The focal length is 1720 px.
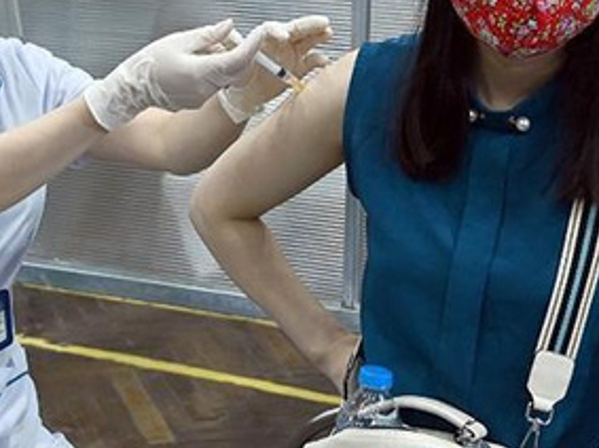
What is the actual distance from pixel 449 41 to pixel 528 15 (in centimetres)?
19

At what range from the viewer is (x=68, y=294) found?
5.57 m

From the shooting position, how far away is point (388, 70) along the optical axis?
233 cm

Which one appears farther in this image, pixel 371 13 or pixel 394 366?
pixel 371 13

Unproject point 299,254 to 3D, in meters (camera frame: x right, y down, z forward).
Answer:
(0.00, 0.09, 5.17)

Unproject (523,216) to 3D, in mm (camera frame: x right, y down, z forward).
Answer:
(282, -10, 2173)

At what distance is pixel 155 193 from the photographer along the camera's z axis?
5.35 meters

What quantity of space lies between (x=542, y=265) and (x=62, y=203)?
11.5ft

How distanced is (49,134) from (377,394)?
57cm

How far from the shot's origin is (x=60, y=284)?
5.56m

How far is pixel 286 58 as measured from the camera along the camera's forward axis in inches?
95.4

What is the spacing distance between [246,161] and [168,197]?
2.90 m

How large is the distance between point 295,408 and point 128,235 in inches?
42.2

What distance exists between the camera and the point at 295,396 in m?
4.72

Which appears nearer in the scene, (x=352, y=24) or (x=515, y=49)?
(x=515, y=49)

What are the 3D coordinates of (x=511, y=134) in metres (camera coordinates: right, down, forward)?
(0.27, -0.12, 2.21)

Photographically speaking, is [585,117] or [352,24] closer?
[585,117]

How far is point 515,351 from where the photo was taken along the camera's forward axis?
2.17 m

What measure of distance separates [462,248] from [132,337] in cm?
310

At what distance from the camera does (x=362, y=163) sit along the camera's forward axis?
2300mm

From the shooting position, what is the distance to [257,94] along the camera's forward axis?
2.53 metres
